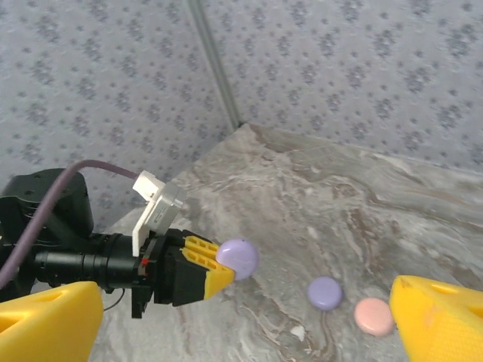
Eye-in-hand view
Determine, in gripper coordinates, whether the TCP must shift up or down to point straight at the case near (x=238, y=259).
down
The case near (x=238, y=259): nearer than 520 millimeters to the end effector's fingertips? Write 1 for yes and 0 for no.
1
